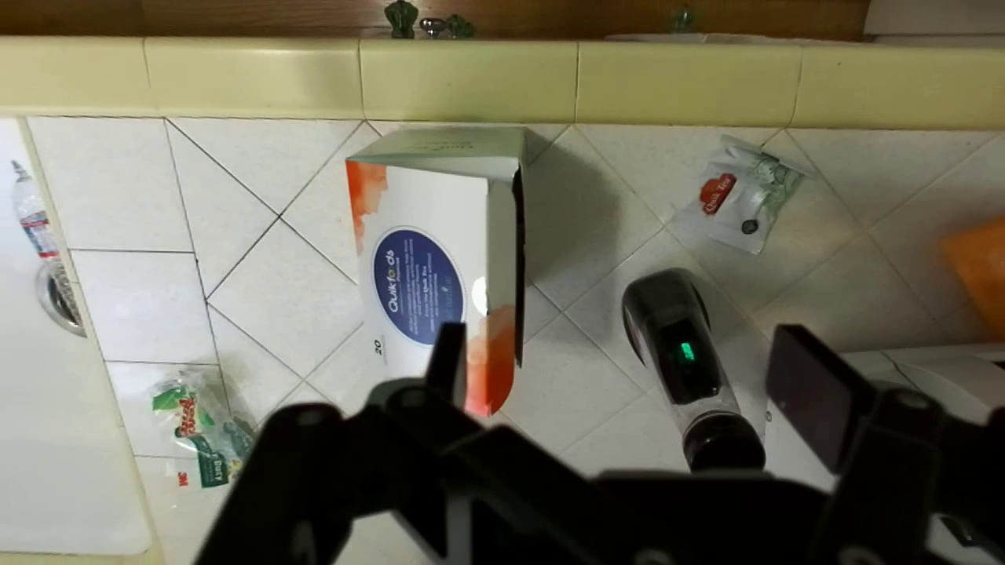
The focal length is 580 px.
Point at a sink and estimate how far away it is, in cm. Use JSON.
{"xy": [63, 439], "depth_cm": 56.8}
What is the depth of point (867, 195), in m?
0.432
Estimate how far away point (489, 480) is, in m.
0.086
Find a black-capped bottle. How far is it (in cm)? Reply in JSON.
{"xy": [690, 368], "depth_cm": 37.0}
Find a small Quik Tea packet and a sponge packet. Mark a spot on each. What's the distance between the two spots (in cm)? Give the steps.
Small Quik Tea packet: at (743, 196), depth ≈ 42.7 cm
Sponge packet: at (201, 431), depth ≈ 51.2 cm
Gap across the image ≈ 48.8 cm
Depth gap = 51.2 - 42.7 = 8.5 cm
Total distance = √(gap across the image² + depth gap²) = √(48.8² + 8.5²) = 49.5 cm
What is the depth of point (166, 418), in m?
0.532
